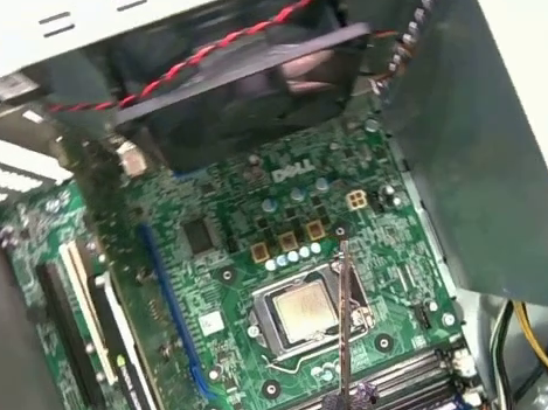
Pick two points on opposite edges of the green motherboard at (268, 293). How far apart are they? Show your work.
True span ≈ 25.1 cm
Edge pixels: (36, 325), (439, 270)
Span in the image = √((439 − 36)² + (325 − 270)²) = 407 px
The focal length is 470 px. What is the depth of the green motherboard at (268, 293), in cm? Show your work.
Depth = focal length × true span ÷ span in the image = 470 × 25.1 ÷ 407 = 29.0 cm
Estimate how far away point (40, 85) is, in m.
0.147
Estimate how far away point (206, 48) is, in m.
0.141
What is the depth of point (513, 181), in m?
0.180
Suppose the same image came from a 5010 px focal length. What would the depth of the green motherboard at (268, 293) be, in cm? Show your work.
Depth = focal length × true span ÷ span in the image = 5010 × 25.1 ÷ 407 = 309.0 cm
